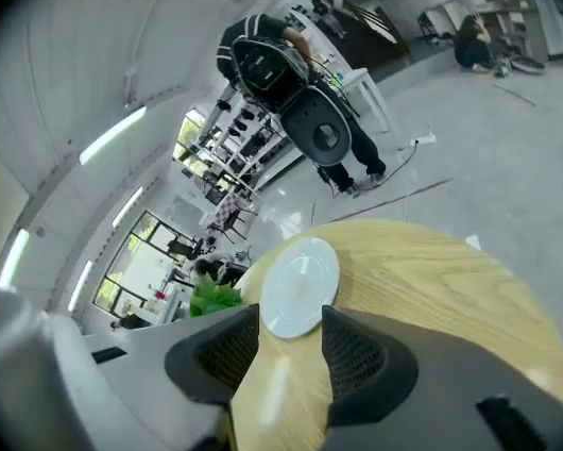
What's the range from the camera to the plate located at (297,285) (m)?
0.224 m.

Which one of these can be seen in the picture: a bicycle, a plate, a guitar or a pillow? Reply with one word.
Plate

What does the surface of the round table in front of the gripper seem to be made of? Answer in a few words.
Light wood or wood-look laminate

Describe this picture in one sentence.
A tilted view from a gripper shows a white plate on a round wood-grain table in a large bright workspace, with people and equipment in the background.

